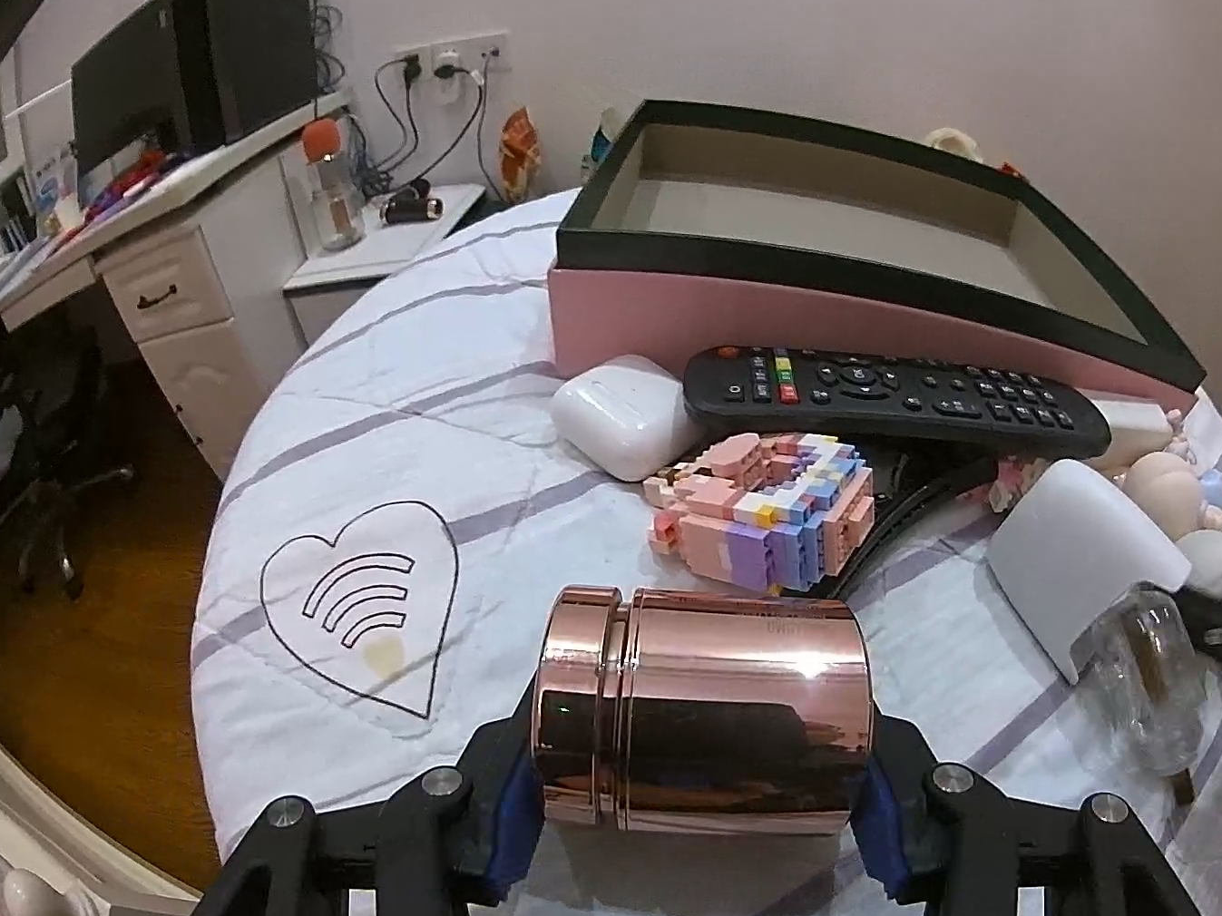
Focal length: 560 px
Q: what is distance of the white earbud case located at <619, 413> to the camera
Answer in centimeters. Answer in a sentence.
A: The white earbud case located at <619, 413> sits 16.2 cm from the camera.
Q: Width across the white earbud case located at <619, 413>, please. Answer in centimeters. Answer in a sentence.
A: A grasp on the white earbud case located at <619, 413> requires a jaw opening of about 3.7 cm.
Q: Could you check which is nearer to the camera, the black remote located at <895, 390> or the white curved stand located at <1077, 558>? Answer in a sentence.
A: When the black remote located at <895, 390> and the white curved stand located at <1077, 558> are compared by distance to the camera, the closer is the white curved stand.
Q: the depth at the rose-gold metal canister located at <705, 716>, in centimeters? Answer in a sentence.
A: Looking through the camera, the rose-gold metal canister located at <705, 716> is about 8.4 cm away.
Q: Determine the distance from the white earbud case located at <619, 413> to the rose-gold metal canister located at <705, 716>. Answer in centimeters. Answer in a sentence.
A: The actual distance between the white earbud case located at <619, 413> and the rose-gold metal canister located at <705, 716> is close to 10.4 cm.
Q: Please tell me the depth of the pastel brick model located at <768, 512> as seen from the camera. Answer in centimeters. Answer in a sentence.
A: Along the camera's viewing axis, the pastel brick model located at <768, 512> is 12.3 cm out.
